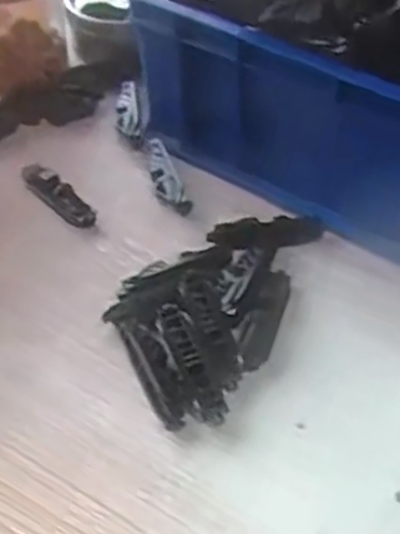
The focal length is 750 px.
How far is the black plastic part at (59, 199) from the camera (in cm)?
54.4
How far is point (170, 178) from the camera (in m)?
0.55
